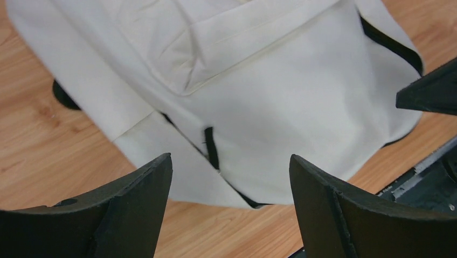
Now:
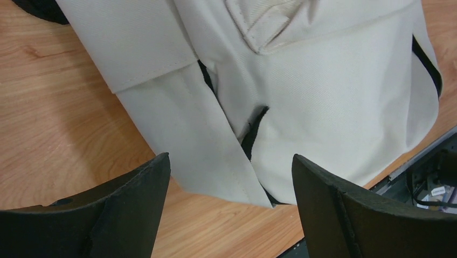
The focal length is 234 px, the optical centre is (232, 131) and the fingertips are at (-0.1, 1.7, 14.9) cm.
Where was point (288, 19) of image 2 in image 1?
[191, 68]
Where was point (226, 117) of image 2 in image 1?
[189, 142]
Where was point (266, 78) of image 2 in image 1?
[199, 109]
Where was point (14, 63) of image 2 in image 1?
[67, 137]
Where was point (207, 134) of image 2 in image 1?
[178, 156]
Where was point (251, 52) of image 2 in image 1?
[177, 96]
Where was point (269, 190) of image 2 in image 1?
[244, 192]
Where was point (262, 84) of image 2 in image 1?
[198, 114]
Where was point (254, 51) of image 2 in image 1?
[178, 95]
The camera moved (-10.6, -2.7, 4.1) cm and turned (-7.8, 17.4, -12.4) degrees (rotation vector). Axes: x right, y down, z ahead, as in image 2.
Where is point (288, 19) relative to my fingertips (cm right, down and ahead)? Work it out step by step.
In image 1: (191, 68)
Lens distortion: small
With the camera's turn undone = (191, 68) rotated by (7.8, -17.4, 12.4) degrees = (128, 7)
Disparity in x = 128 - 288 = -160 px
Pixels from centre = 128 - 232 = -104 px
Depth = (focal length * move right - pixels from centre * move ahead) / disparity = (234 * (-10.6) - (-104) * 4.1) / (-160) = (-2480.4 - (-426.4)) / (-160) = -2054 / (-160) = 12.8 cm
Right of the camera = (x - centre x) * depth / focal length = (288 - 232) * 12.8 / 234 = 3.1 cm
Down from the camera = (y - centre y) * depth / focal length = (19 - 131) * 12.8 / 234 = -6.1 cm
Offset = (right, down, depth) - fingertips = (3.1, -6.1, 12.8) - (-0.1, 1.7, 14.9) = (3.2, -7.8, -2.1) cm
Between the fingers? no
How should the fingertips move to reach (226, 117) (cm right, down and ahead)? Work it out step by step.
In image 1: (189, 142)
Lens distortion: small
With the camera's turn undone = (189, 142) rotated by (7.8, -17.4, 12.4) degrees = (111, 91)
Disparity in x = 111 - 226 = -115 px
Pixels from centre = 111 - 232 = -121 px
Depth = (focal length * move right - pixels from centre * move ahead) / disparity = (234 * (-10.6) - (-121) * 4.1) / (-115) = (-2480.4 - (-496.1)) / (-115) = -1984.3 / (-115) = 17.3 cm
Right of the camera = (x - centre x) * depth / focal length = (226 - 232) * 17.3 / 234 = -0.4 cm
Down from the camera = (y - centre y) * depth / focal length = (117 - 131) * 17.3 / 234 = -1.0 cm
Offset = (right, down, depth) - fingertips = (-0.4, -1.0, 17.3) - (-0.1, 1.7, 14.9) = (-0.3, -2.7, 2.4) cm
Between the fingers? no
